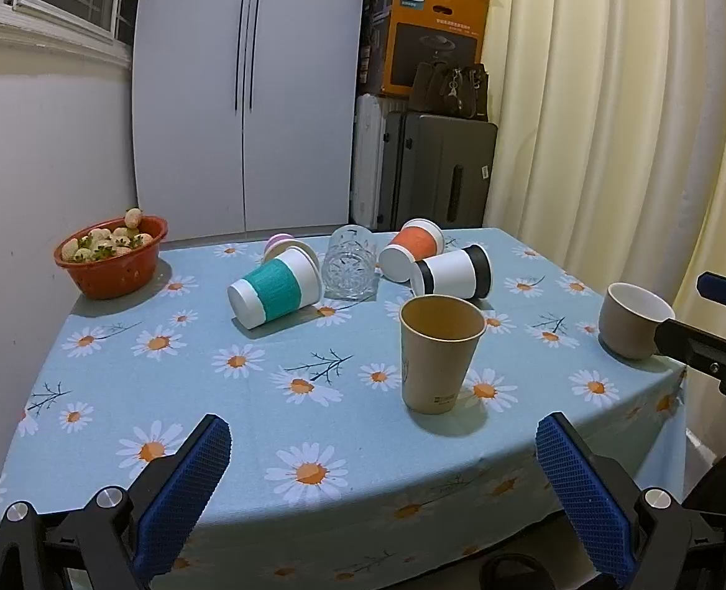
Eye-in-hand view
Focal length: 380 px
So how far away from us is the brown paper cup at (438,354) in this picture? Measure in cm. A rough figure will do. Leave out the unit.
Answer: 28
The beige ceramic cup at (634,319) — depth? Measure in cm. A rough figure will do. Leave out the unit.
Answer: 36
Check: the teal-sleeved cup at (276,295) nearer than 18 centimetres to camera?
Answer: No
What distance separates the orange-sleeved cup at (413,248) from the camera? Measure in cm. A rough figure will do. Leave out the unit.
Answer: 53
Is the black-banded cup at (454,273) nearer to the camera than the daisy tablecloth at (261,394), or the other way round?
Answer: daisy tablecloth
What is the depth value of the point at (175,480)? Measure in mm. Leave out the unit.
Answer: 77
